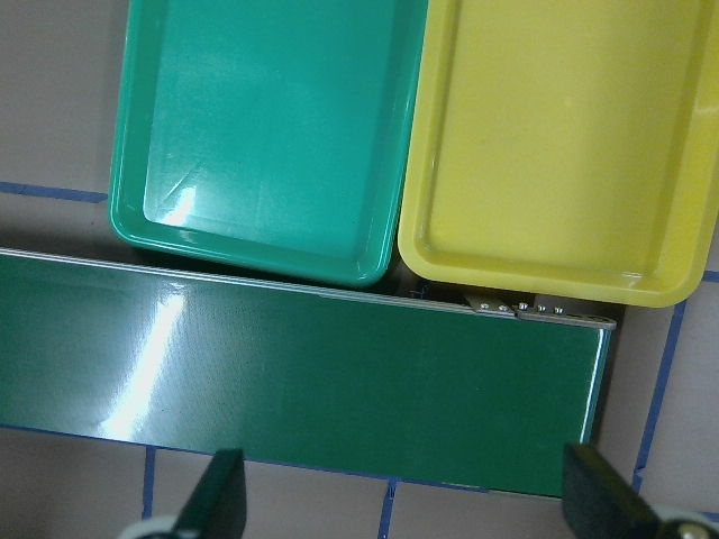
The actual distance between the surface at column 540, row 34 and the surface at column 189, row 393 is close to 42.9 cm.
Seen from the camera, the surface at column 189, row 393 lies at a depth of 44.1 cm.
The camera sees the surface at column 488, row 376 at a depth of 42.7 cm.
